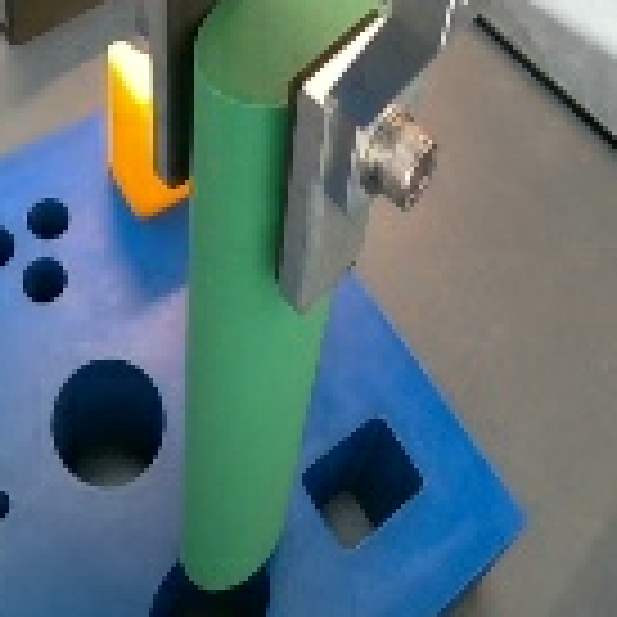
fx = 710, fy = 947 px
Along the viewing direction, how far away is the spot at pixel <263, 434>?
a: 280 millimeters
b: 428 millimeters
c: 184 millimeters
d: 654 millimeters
c
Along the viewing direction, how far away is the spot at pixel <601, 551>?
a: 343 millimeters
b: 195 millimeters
a
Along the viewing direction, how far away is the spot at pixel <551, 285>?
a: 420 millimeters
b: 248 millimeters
a
